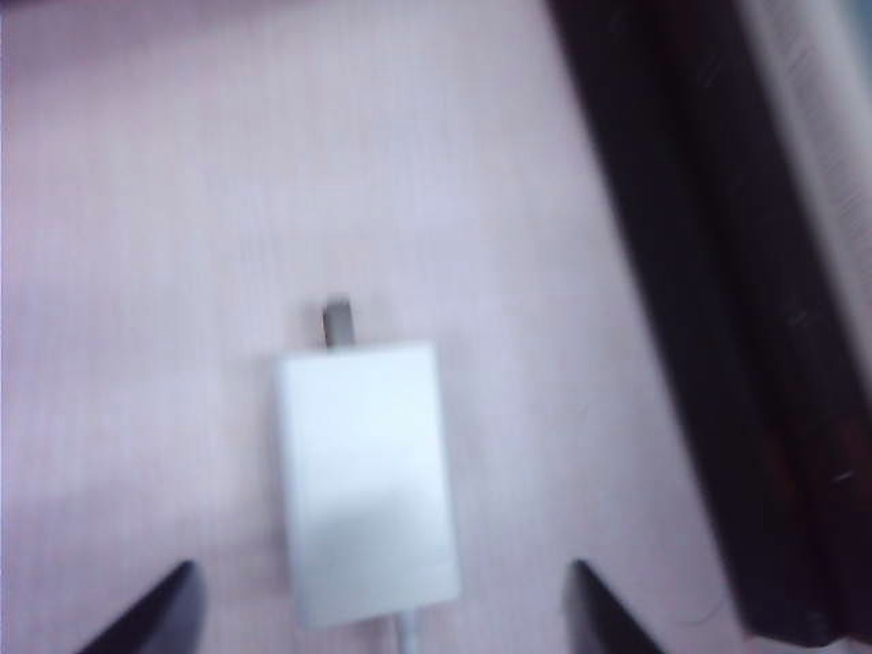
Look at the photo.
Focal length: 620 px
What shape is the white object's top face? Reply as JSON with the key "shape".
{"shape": "rectangle"}

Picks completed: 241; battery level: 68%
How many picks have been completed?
241 picks

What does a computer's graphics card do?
It produces the images that are shown on the screen.

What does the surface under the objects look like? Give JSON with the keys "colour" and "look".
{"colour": "pale pinkish", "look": "flat, with a faint grain"}

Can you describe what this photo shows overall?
A white block with a cable at one end and a short grey piece sticking out of the other lies on a pale, pinkish surface. Something long and dark runs down the right side, and two dark gripper tips show at the bottom edge. The picture is rather blurry.

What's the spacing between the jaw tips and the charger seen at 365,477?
6.2cm.

